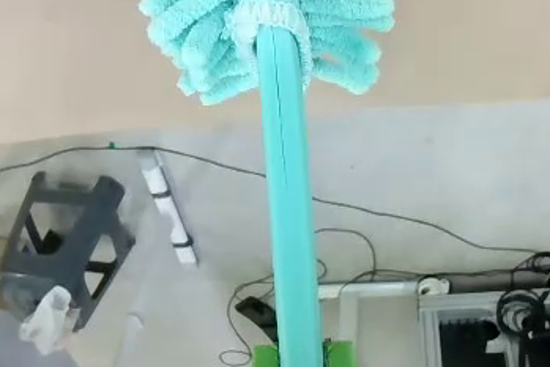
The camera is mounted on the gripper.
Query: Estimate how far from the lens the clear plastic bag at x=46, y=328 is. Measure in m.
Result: roughly 1.568 m
